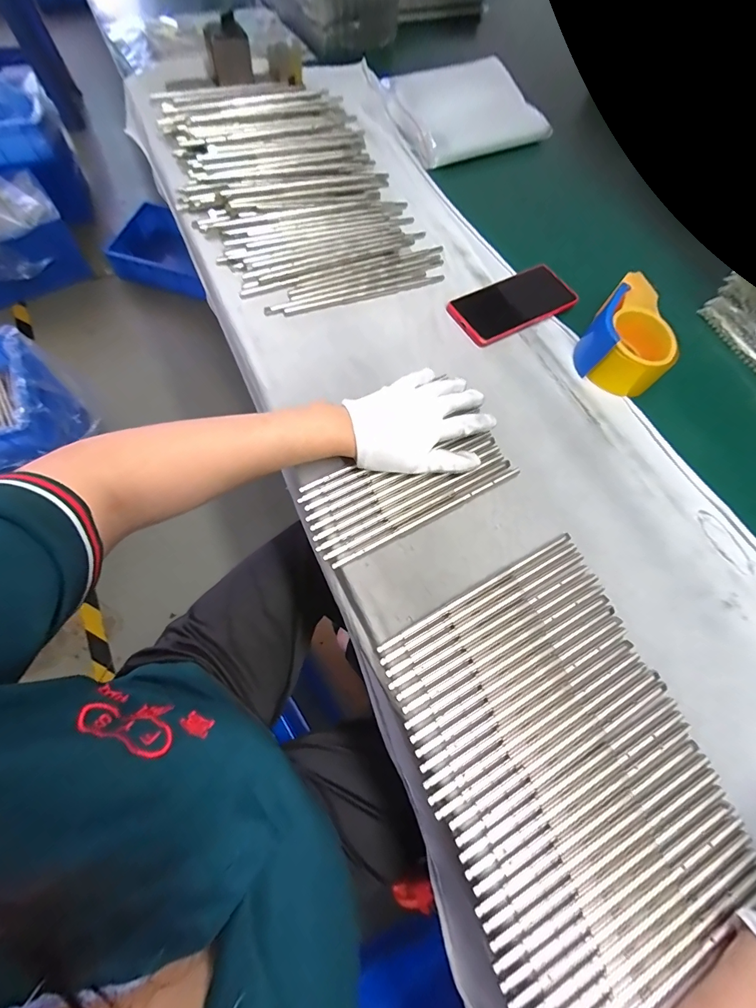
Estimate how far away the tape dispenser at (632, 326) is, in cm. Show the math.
Edge pixels: (650, 283), (580, 377)
Physical size across the view ≈ 13.7 cm
Size in the image = √((650 − 580)² + (377 − 283)²) = 117 px
Focal length ≈ 400 px
Distance from the camera = focal length × physical size ÷ size in the image = 400 × 13.7 ÷ 117 = 46.8 cm
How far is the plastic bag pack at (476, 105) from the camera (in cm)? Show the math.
Edge pixels: (380, 81), (551, 133)
Physical size across the view ≈ 28.3 cm
Size in the image = √((551 − 380)² + (133 − 81)²) = 179 px
Distance from the camera = focal length × physical size ÷ size in the image = 400 × 28.3 ÷ 179 = 63.2 cm
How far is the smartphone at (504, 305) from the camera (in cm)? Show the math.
Edge pixels: (461, 328), (567, 284)
Physical size across the view ≈ 14.5 cm
Size in the image = √((567 − 461)² + (328 − 284)²) = 115 px
Distance from the camera = focal length × physical size ÷ size in the image = 400 × 14.5 ÷ 115 = 50.4 cm
